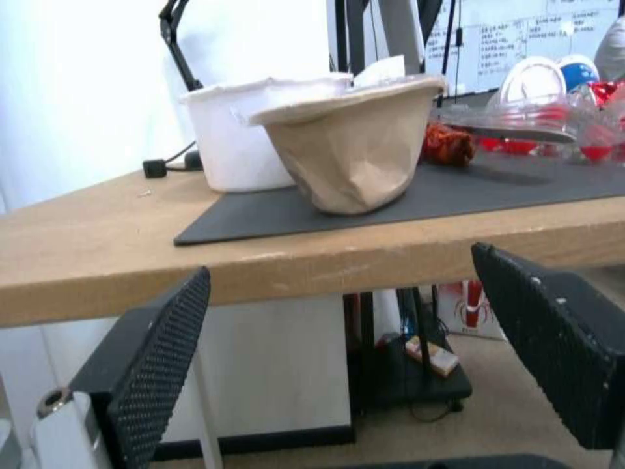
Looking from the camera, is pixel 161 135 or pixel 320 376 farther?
pixel 320 376

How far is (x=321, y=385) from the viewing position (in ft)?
3.202

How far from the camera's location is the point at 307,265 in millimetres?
190

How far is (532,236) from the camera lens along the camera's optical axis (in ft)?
0.599

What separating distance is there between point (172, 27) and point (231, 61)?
14.1 cm

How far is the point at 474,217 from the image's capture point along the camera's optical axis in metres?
0.208

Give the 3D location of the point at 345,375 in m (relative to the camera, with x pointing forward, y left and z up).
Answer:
(0.970, -0.093, -0.312)

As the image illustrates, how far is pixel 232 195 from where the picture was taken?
14.08 inches

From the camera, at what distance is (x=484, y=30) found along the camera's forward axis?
234.4 centimetres

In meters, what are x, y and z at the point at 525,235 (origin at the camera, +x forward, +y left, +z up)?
(0.183, -0.121, 0.001)

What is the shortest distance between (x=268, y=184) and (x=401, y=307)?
1233 mm

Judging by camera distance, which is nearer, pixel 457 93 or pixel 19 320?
pixel 19 320

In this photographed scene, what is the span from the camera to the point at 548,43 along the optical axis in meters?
2.369

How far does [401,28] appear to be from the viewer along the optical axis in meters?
1.291

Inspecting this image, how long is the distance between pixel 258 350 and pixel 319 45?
25.36 inches

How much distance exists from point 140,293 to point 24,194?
943mm

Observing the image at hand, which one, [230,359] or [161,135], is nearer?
[161,135]

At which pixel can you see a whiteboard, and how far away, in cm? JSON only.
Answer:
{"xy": [521, 38], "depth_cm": 235.8}
